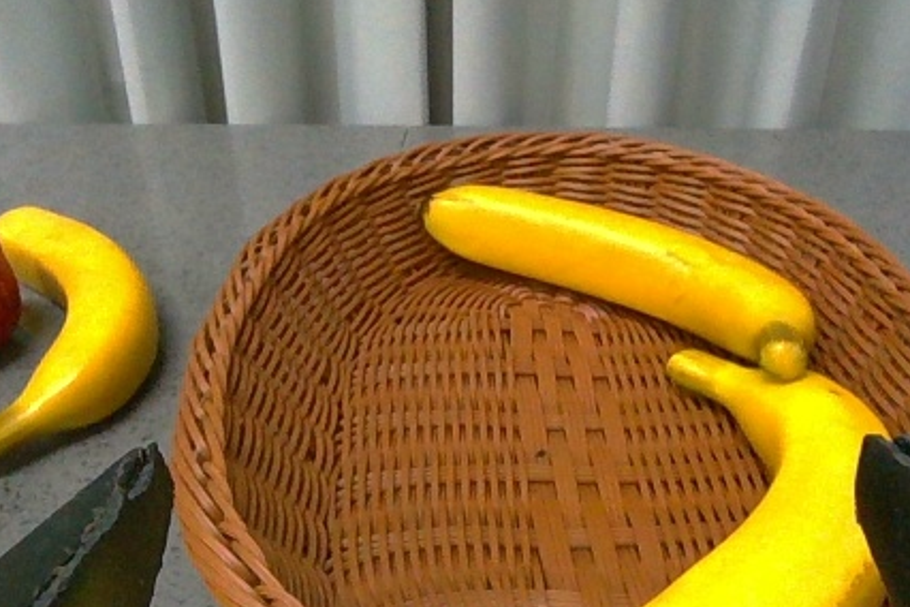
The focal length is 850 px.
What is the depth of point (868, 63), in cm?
62.9
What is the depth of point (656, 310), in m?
0.367
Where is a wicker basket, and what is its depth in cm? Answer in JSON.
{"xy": [445, 464], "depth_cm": 31.3}
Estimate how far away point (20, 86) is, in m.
0.655
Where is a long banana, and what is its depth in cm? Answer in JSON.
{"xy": [678, 276], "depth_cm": 35.6}
